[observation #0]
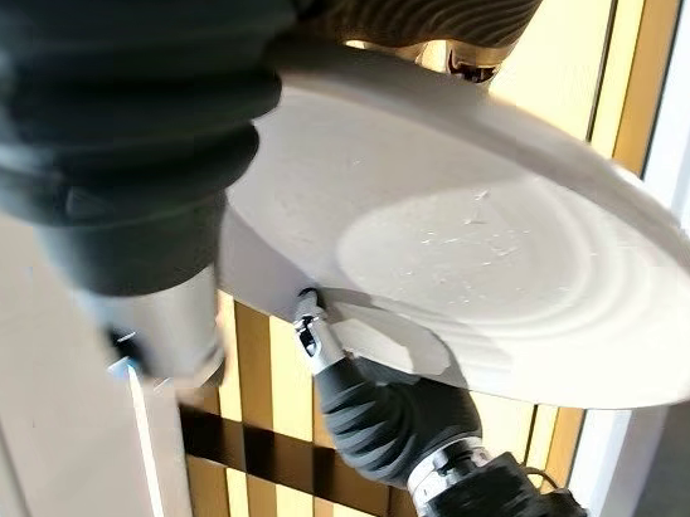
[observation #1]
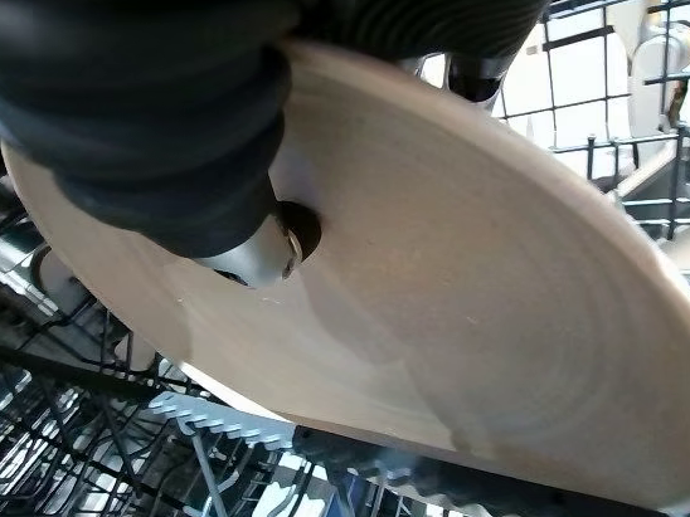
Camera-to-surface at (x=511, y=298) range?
100 mm
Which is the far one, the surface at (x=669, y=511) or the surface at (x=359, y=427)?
the surface at (x=359, y=427)
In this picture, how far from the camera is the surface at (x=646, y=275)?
74 mm
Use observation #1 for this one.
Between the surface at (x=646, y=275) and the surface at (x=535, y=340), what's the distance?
37 mm
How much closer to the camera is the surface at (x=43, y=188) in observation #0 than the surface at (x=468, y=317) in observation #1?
65 mm
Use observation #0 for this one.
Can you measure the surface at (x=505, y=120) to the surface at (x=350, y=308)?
154 mm
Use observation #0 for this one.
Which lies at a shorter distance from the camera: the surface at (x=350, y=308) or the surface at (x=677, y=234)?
the surface at (x=677, y=234)
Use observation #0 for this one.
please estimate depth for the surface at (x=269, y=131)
113 mm
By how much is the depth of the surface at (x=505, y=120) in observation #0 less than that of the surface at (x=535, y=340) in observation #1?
37 mm
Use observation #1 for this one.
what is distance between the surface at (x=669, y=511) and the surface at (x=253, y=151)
157 mm
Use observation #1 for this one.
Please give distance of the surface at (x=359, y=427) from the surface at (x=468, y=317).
120 mm
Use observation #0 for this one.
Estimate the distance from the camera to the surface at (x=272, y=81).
60 mm
